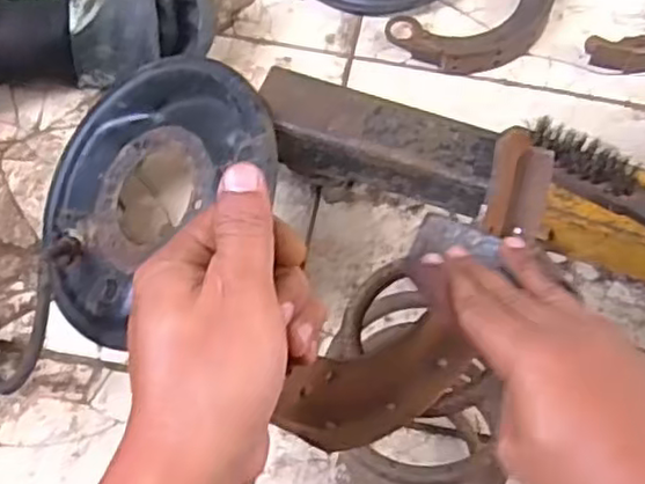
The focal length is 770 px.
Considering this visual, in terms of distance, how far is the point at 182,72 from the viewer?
2.427 ft

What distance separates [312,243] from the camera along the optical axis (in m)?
0.803

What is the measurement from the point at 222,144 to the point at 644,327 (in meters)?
0.455

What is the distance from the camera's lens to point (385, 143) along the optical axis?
66.0cm

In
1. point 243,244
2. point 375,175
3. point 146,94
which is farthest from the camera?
point 146,94

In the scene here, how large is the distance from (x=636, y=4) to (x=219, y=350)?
0.832 metres

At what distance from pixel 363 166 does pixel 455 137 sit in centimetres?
8.5

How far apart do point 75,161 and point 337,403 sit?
0.508m

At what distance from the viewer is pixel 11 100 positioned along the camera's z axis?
88.8cm

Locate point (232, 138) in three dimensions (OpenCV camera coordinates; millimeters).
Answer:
(-81, -94, 698)

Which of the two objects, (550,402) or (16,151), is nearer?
(550,402)

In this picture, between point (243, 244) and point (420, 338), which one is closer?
point (243, 244)

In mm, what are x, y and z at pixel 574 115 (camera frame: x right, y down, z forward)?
(290, -145, 865)

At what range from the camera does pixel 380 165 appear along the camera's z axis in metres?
0.671

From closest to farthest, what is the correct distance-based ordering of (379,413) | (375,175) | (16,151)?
(379,413) → (375,175) → (16,151)

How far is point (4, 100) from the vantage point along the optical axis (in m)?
0.888

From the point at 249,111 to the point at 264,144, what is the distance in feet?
0.127

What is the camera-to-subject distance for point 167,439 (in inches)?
10.92

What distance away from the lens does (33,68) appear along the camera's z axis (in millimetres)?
808

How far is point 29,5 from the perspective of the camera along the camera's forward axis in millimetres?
779

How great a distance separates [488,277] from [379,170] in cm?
31.5

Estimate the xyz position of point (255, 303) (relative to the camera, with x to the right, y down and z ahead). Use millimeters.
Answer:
(-25, 23, 297)

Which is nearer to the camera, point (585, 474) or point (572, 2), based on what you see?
point (585, 474)
